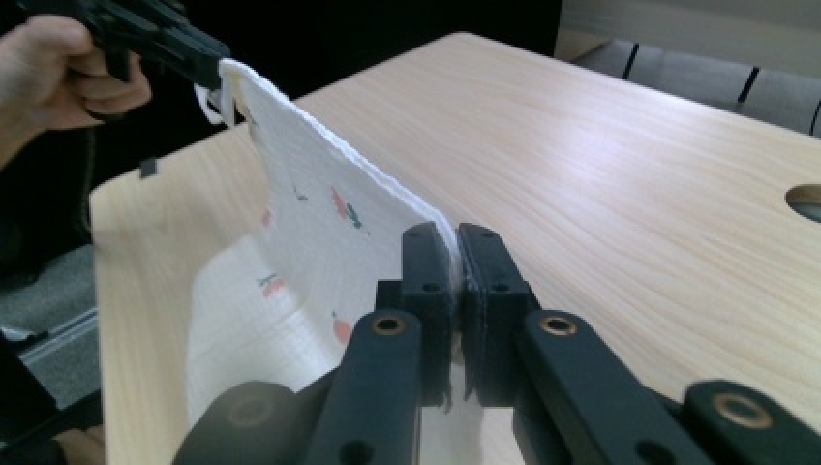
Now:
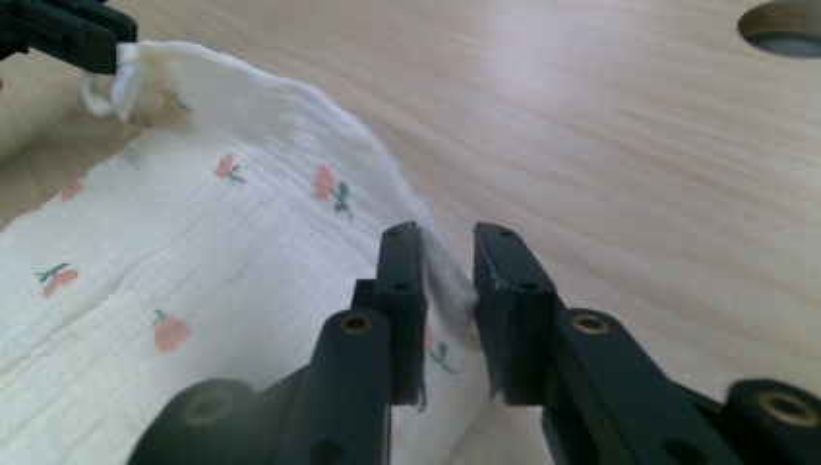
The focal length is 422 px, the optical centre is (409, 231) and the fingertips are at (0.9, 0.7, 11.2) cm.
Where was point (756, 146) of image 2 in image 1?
[791, 272]
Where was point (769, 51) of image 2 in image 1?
[804, 215]
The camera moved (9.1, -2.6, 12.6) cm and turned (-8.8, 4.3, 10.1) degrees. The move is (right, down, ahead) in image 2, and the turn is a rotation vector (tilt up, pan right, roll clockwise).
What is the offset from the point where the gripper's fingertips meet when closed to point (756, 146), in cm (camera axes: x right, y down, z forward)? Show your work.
In image 1: (791, 272)
Lens distortion: small, but the parallax is too slight for a reliable depth
Depth by eye ≈ 16.6 cm
Right of the camera ≈ 13.8 cm
Down from the camera ≈ -3.4 cm
Offset = (right, down, depth) - fingertips = (13.8, -3.4, 16.6) - (0.9, 0.7, 11.2) = (12.9, -4.1, 5.4) cm
Between the fingers? no
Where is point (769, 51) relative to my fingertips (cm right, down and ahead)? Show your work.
In image 1: (804, 215)
Lens distortion: small
Corrected for the turn = (804, 215) rotated by (8.8, -4.3, -10.1) degrees = (745, 88)
Disparity in y = 88 - 51 = 37 px
Pixels from centre = 88 - 231 = -143 px
Depth = (focal length * move down - pixels from centre * move ahead) / disparity = (422 * (-2.6) - (-143) * 12.6) / 37 = (-1097.2 - (-1801.8)) / 37 = 704.6 / 37 = 19.0 cm
Right of the camera ≈ 16.4 cm
Down from the camera ≈ -8.2 cm
Offset = (right, down, depth) - fingertips = (16.4, -8.2, 19.0) - (0.9, 0.7, 11.2) = (15.5, -8.9, 7.8) cm
Between the fingers? no
